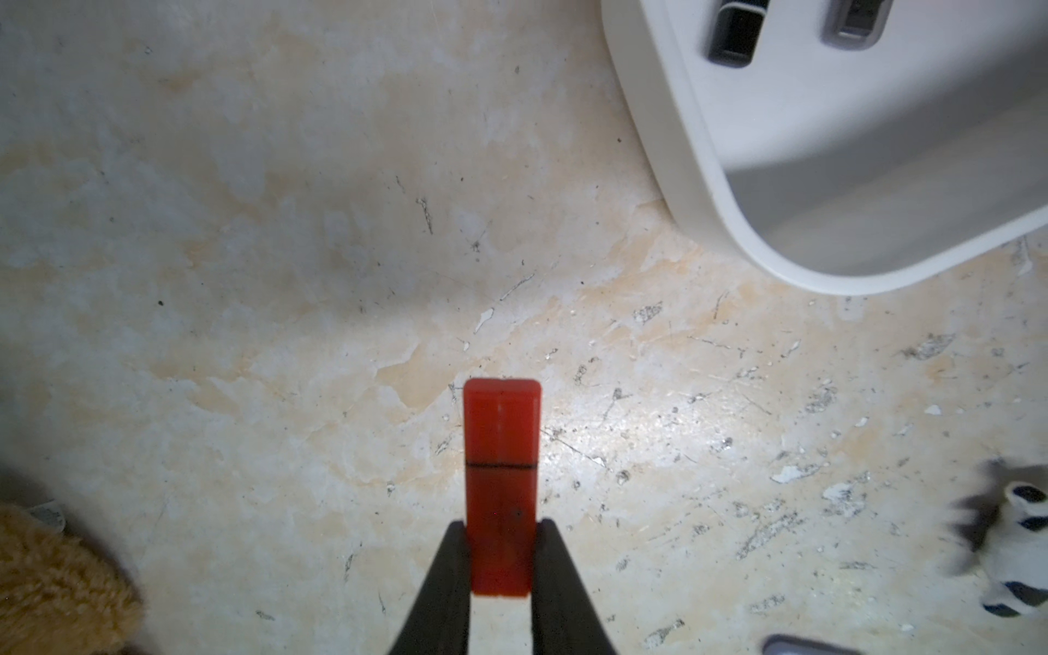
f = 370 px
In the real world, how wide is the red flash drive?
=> Something like 15 mm.
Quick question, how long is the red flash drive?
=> close to 47 mm
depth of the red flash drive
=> About 78 mm.
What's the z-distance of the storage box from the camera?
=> 113 mm or so.
